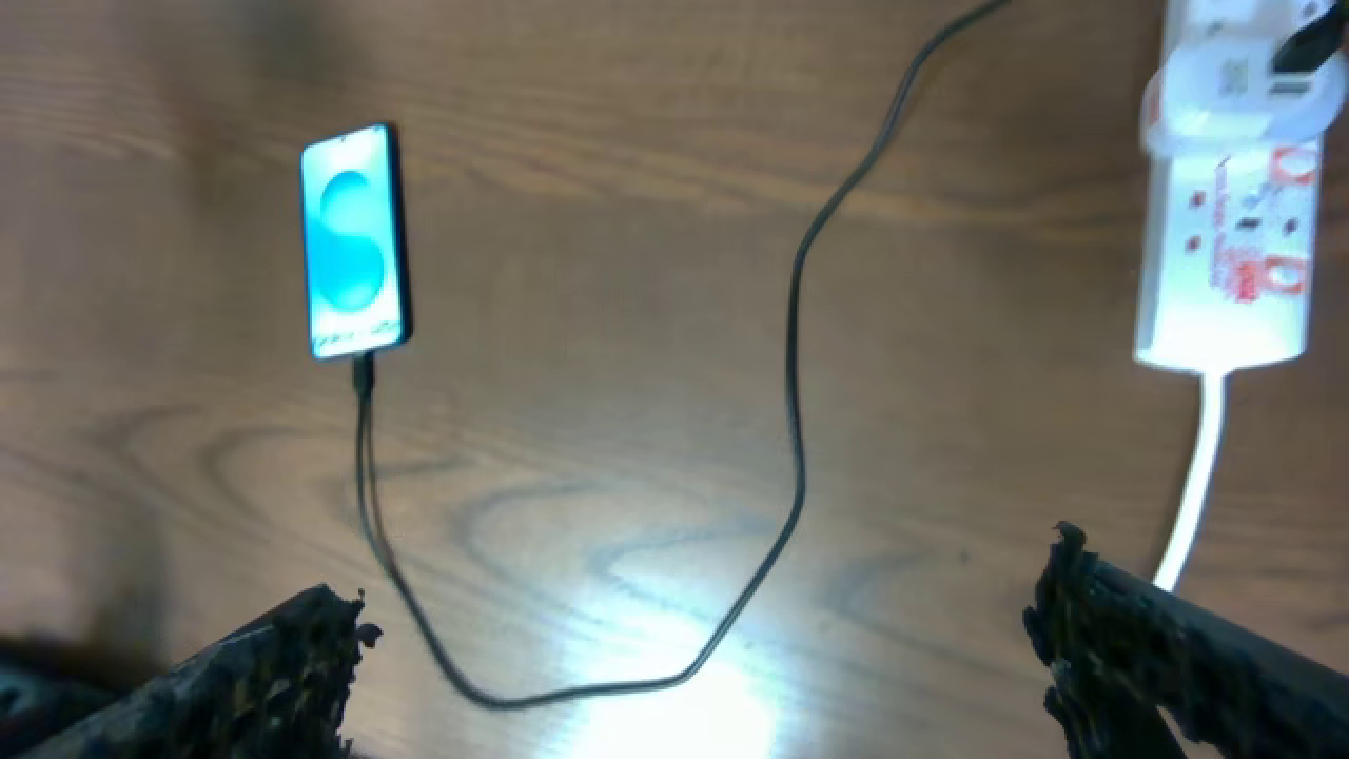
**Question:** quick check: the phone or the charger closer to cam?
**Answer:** the charger

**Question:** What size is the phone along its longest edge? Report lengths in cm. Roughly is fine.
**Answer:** approximately 16 cm

